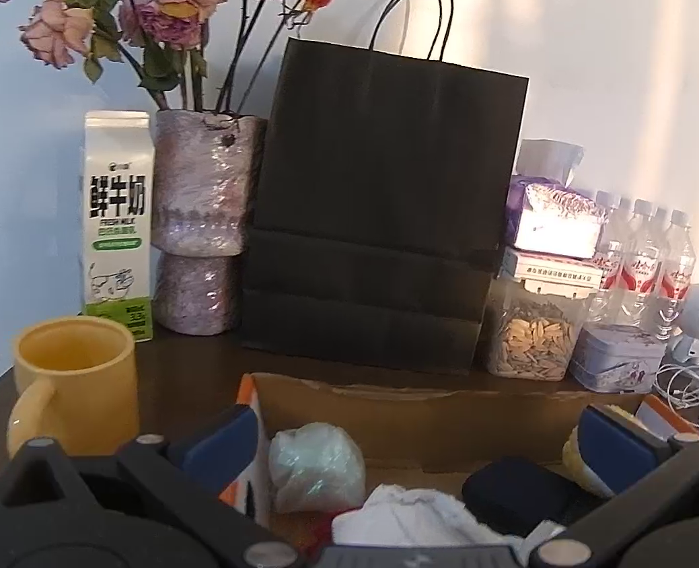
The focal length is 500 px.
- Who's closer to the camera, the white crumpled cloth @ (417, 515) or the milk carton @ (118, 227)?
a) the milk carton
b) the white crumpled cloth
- b)
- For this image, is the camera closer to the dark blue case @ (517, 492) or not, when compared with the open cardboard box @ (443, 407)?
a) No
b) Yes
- b)
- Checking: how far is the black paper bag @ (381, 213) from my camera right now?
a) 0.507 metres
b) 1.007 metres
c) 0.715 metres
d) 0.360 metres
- a)
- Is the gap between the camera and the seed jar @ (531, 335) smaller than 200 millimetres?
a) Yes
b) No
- b)
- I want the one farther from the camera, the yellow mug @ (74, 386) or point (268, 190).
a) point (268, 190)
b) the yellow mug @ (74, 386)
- a)
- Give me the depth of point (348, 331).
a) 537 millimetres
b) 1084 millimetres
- a)
